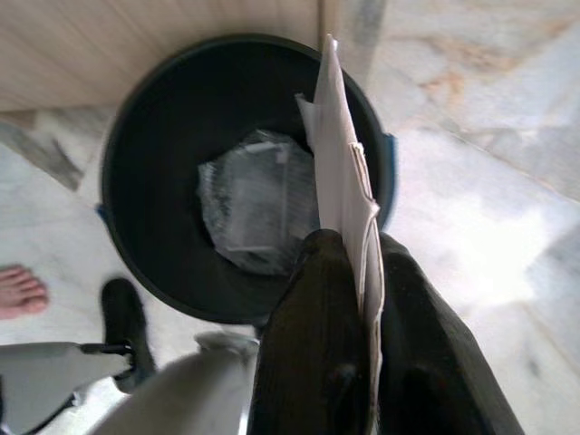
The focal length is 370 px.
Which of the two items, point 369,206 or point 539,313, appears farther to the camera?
point 539,313

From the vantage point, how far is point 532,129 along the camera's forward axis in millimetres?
622

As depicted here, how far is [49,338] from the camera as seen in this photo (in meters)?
0.665

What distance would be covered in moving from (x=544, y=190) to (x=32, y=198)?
0.918 metres

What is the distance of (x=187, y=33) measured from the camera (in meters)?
0.378

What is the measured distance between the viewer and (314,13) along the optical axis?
13.63 inches

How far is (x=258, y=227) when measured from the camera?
0.616 meters

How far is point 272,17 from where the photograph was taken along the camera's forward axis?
0.353 metres

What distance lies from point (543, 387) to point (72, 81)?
2.846 ft

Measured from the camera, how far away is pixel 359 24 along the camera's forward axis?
64.5 cm

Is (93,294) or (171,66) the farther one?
(93,294)

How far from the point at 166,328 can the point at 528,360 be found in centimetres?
62.6

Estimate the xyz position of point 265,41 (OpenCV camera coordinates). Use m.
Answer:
(-0.022, -0.175, 0.364)

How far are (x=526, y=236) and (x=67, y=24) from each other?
0.711m

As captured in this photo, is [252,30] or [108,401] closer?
[252,30]

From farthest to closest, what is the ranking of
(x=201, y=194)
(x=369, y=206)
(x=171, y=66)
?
(x=201, y=194)
(x=171, y=66)
(x=369, y=206)

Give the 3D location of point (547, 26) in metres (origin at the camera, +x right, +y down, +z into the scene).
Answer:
(0.450, -0.329, 0.626)

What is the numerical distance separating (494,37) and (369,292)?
74.0 cm

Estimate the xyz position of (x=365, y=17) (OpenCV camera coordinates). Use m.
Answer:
(0.139, -0.354, 0.644)

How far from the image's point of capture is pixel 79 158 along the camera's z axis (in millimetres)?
675

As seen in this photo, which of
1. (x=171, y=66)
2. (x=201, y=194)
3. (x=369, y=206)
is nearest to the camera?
(x=369, y=206)

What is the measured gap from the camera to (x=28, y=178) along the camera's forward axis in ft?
2.235
